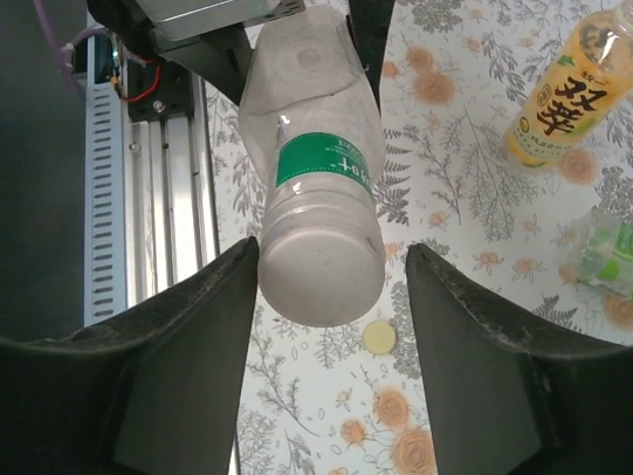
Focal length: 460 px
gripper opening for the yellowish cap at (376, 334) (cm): 3.2
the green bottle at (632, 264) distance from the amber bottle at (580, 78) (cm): 16.9
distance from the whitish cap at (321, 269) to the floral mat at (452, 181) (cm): 36.3
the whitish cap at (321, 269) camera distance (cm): 13.8
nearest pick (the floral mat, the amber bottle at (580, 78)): amber bottle
